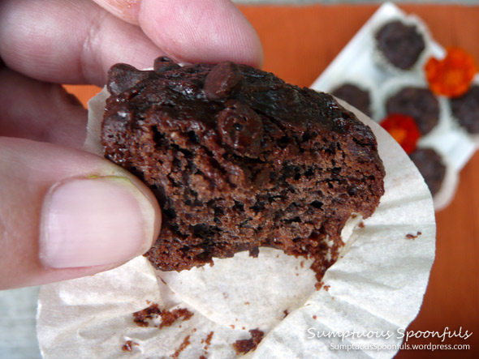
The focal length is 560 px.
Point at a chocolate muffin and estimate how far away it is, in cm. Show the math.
Location: (240, 160)
Edges: (104, 116), (374, 206)
Apparent size = √((374 - 104)² + (206 - 116)²) = 285 px
Actual size ≈ 4.2 cm
Depth = focal length × actual size / apparent size = 560 × 4.2 / 285 = 8.3 cm
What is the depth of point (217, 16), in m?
0.104
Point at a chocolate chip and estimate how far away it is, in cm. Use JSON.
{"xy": [240, 129], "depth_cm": 7.7}
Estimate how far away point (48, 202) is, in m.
0.079
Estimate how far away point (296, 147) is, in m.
0.082
